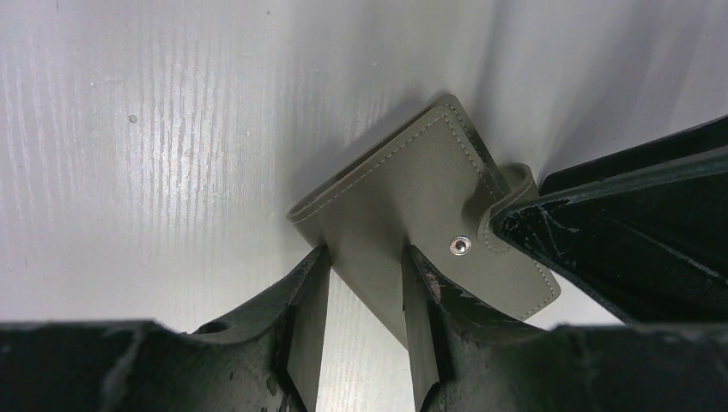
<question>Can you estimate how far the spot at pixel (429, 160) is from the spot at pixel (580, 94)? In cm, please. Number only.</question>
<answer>8.0</answer>
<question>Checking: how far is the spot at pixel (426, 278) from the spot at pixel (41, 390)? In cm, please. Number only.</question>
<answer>8.6</answer>
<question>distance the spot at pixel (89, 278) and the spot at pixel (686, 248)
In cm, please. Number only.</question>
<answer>19.4</answer>
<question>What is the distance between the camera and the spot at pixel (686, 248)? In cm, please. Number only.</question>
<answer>9.5</answer>
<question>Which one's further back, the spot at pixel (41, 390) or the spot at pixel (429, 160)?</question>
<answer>spot at pixel (429, 160)</answer>
